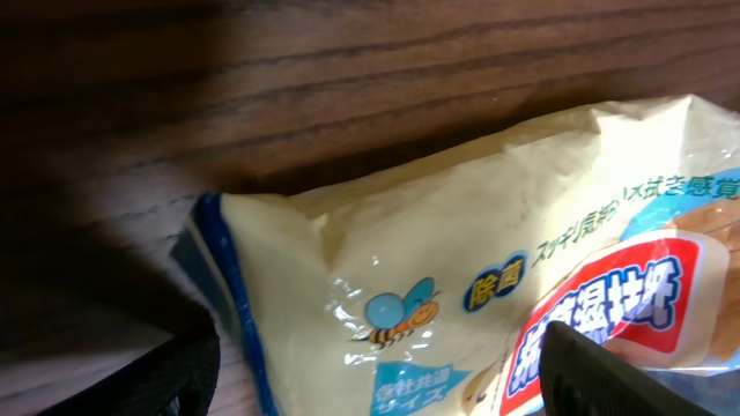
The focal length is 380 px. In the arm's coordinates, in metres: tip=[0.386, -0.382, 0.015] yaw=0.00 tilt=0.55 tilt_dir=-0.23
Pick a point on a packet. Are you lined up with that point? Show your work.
Packet: pixel (389, 281)
Going straight down, the gripper lands at: (367, 341)
Offset right in the picture ≈ 0.000 m
Offset up in the picture ≈ 0.028 m
Picture right, in the arm's axes = (cos(yaw), sin(yaw)) = (cos(0.00), sin(0.00)) = (1.000, 0.000)
Picture up, in the arm's axes = (-sin(yaw), cos(yaw)) = (0.000, 1.000)
Move = offset right * picture right + offset up * picture up = 0.000 * (1.000, 0.000) + 0.028 * (0.000, 1.000) = (0.000, 0.028) m
New position = tip + move = (0.386, -0.382) + (0.000, 0.028) = (0.386, -0.354) m
Distance to move = sqrt(0.000^2 + 0.028^2) = 0.028 m
Lined up (within 0.02 m)? 0.028 >= 0.02, so no
